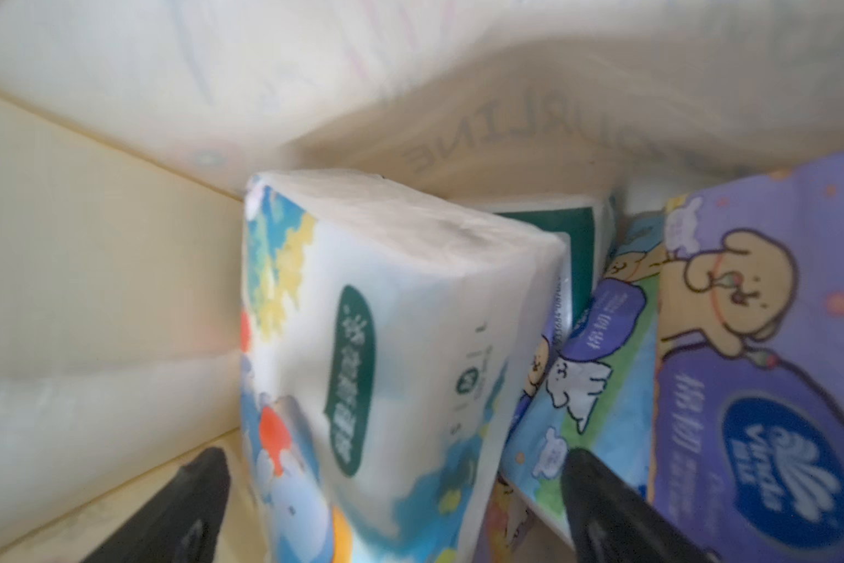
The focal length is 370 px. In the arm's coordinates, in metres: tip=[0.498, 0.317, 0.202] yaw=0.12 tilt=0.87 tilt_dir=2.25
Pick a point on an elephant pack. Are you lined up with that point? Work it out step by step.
Elephant pack: at (378, 355)
Where the gripper would land if lowered vertically: (394, 464)
Gap right in the image ≈ 0.009 m (measured parallel to the ground, though from here the point appears left of the landing spot)
Gap up in the image ≈ 0.025 m
Image right, in the arm's axes = (cos(yaw), sin(yaw)) = (cos(0.12), sin(0.12)) = (0.993, 0.120)
Image up, in the arm's axes = (-sin(yaw), cos(yaw)) = (-0.120, 0.993)
Move = gap right × image right + gap up × image up = 0.009 × (0.993, 0.120) + 0.025 × (-0.120, 0.993) = (0.006, 0.026) m
Goal = tip + move = (0.498, 0.317) + (0.006, 0.026) = (0.504, 0.343) m
Length of the move = √(0.006² + 0.026²) = 0.027 m
Lined up (within 0.02 m)? 0.027 ≥ 0.02, so no
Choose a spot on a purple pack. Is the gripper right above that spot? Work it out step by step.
Purple pack: at (791, 377)
Where the gripper would land if lowered vertically: (394, 464)
Gap right in the image ≈ 0.082 m
Gap up in the image ≈ 0.021 m
Image right, in the arm's axes = (cos(yaw), sin(yaw)) = (cos(0.12), sin(0.12)) = (0.993, 0.120)
Image up, in the arm's axes = (-sin(yaw), cos(yaw)) = (-0.120, 0.993)
Move = gap right × image right + gap up × image up = 0.082 × (0.993, 0.120) + 0.021 × (-0.120, 0.993) = (0.079, 0.031) m
Goal = tip + move = (0.498, 0.317) + (0.079, 0.031) = (0.577, 0.348) m
Length of the move = √(0.079² + 0.031²) = 0.085 m
Lined up (within 0.02 m)? 0.085 ≥ 0.02, so no
